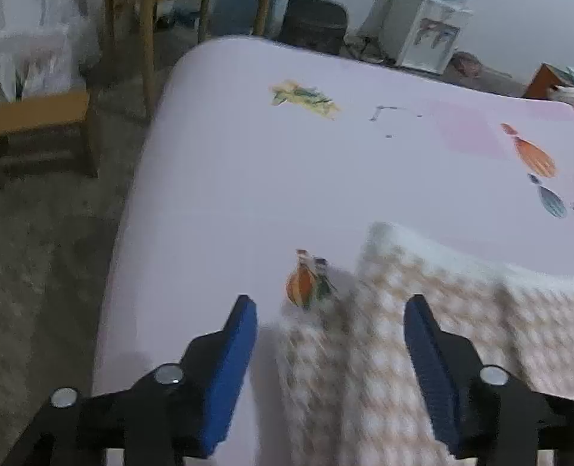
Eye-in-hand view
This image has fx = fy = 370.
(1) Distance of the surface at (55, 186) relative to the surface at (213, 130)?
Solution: A string stretched from the surface at (213, 130) to the surface at (55, 186) would measure 72.9 centimetres.
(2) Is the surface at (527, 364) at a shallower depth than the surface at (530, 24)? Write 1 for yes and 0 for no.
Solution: 1
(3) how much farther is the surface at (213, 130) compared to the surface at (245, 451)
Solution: The camera's distance to the surface at (213, 130) is greater than its distance to the surface at (245, 451) by 12.8 centimetres.
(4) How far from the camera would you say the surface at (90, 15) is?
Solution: The surface at (90, 15) lies at roughly 108.7 centimetres from the camera.
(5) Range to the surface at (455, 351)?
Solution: Measured from the camera, the surface at (455, 351) is 8.4 centimetres away.
